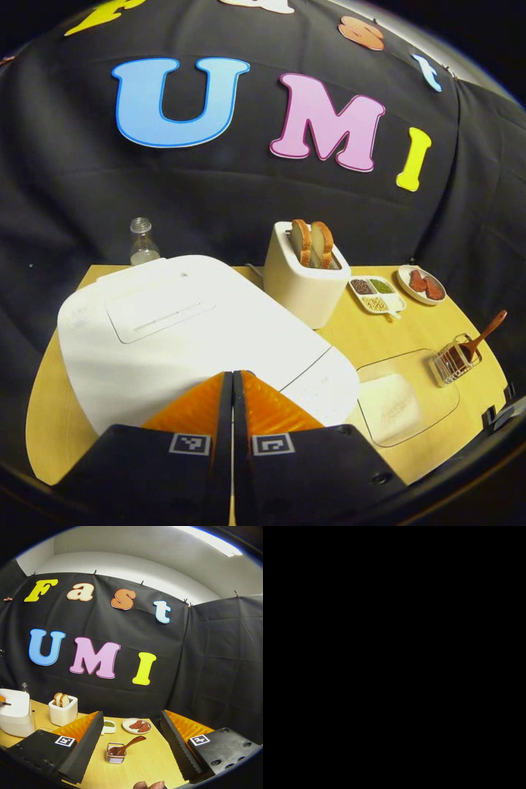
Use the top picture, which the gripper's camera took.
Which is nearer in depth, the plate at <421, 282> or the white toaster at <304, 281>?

the white toaster

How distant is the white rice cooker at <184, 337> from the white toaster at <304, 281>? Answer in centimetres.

26.2 centimetres

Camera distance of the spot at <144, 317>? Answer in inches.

7.1 inches

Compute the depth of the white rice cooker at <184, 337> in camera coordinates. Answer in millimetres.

171 millimetres

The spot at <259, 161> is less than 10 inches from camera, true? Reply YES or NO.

NO

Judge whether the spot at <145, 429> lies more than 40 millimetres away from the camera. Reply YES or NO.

YES

